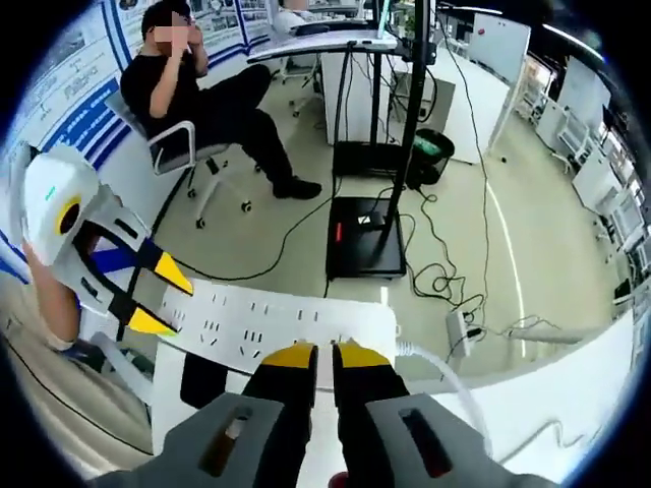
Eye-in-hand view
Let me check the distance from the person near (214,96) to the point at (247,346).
1009 mm
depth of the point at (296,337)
154 mm
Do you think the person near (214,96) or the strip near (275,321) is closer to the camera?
the strip
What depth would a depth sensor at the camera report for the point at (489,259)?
933 mm
